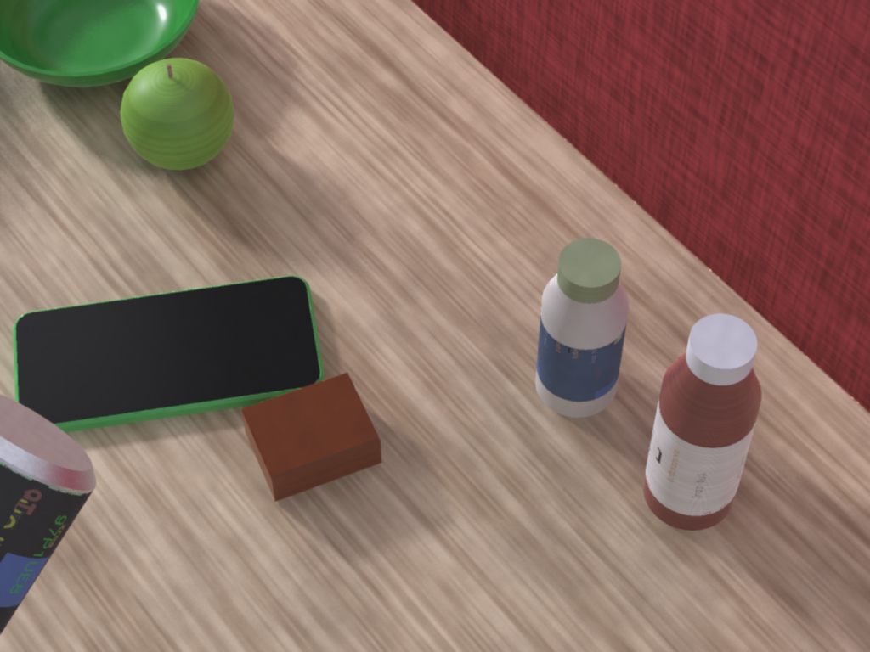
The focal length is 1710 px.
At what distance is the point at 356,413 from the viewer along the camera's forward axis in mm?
862

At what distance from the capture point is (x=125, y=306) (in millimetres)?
921

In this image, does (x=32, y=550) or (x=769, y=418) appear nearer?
(x=32, y=550)

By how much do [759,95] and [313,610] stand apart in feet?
1.673

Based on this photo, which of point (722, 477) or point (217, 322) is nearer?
point (722, 477)

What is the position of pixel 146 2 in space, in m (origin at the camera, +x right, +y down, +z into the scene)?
(-0.179, -0.202, 1.063)

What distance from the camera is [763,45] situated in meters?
1.107

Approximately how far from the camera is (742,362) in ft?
2.458

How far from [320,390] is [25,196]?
0.232 meters

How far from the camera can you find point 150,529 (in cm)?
85.1

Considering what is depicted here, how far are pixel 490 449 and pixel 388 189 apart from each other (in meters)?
0.183

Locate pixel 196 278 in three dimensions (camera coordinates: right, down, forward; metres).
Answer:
(-0.131, -0.026, 0.942)

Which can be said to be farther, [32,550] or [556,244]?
[556,244]

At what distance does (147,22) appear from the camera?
1.054m

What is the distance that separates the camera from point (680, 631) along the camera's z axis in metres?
0.817

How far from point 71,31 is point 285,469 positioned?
358mm

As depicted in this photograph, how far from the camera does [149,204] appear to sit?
3.194 feet
